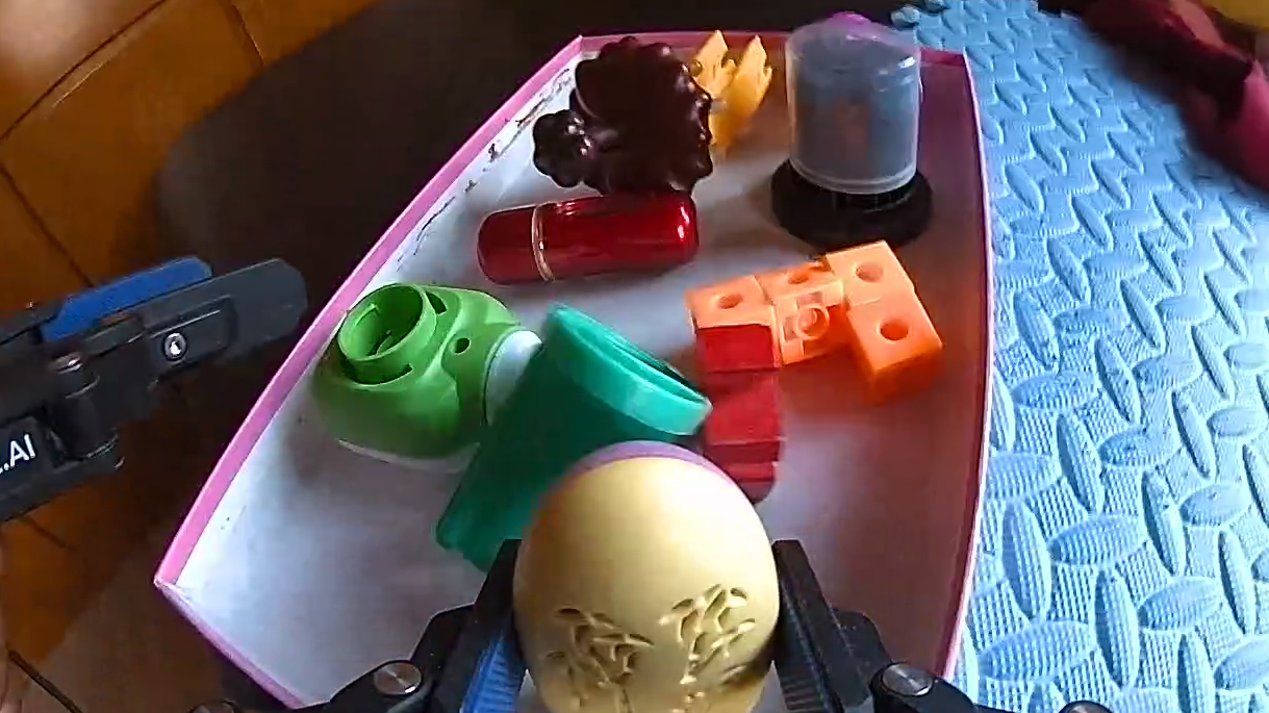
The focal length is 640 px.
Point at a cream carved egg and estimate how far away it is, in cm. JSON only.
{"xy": [642, 582], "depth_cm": 8.7}
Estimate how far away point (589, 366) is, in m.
0.126
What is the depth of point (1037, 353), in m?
0.167
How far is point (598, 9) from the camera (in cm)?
44.4
